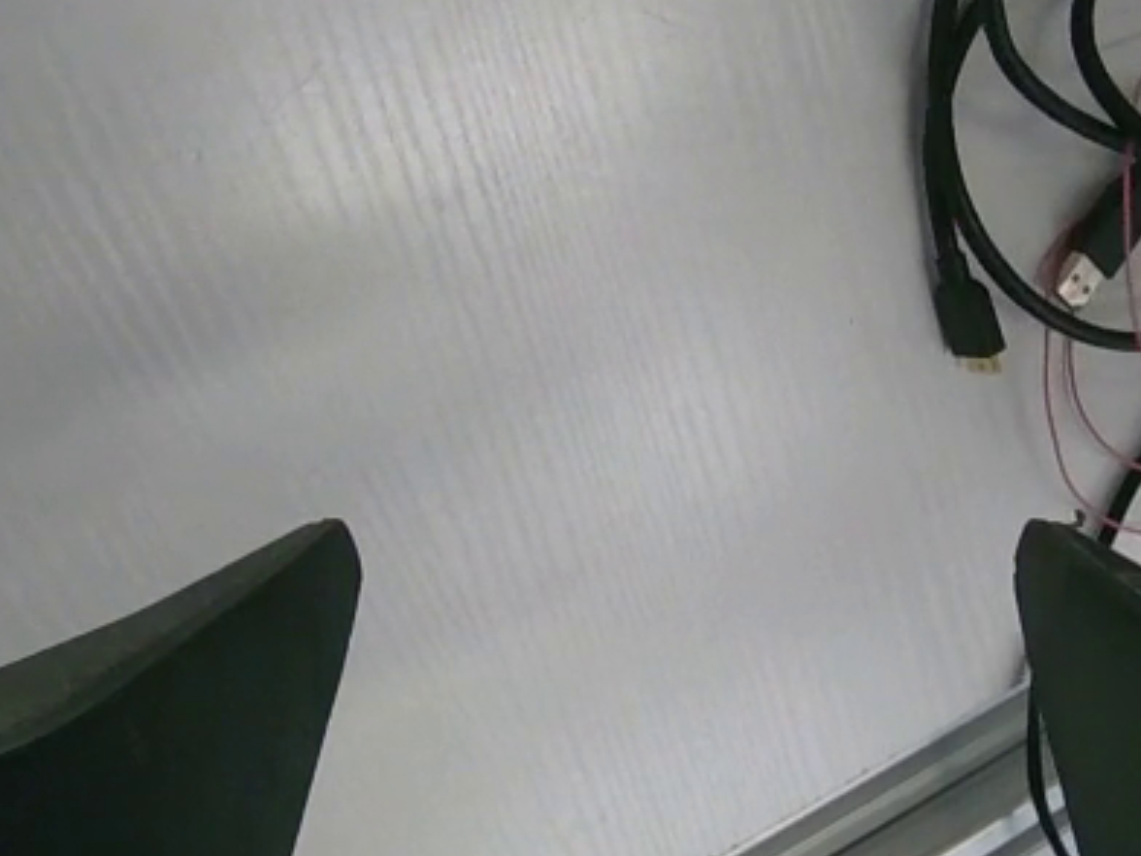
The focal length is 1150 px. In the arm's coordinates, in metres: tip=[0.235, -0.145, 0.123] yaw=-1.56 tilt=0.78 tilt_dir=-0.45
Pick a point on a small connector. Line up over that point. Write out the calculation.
Small connector: pixel (961, 298)
Going straight down, the gripper lands at: (478, 401)
Gap right in the picture ≈ 0.124 m
Gap up in the picture ≈ 0.018 m
Picture right, in the arm's axes = (cos(yaw), sin(yaw)) = (cos(-1.56), sin(-1.56)) = (0.011, -1.000)
Picture up, in the arm's axes = (-sin(yaw), cos(yaw)) = (1.000, 0.011)
Move = gap right × picture right + gap up × picture up = 0.124 × (0.011, -1.000) + 0.018 × (1.000, 0.011) = (0.019, -0.124) m
New position = tip + move = (0.235, -0.145) + (0.019, -0.124) = (0.254, -0.269) m
Distance to move = √(0.019² + (-0.124)²) = 0.125 m
Lined up to begin with (within 0.02 m)? 0.125 ≥ 0.02, so no
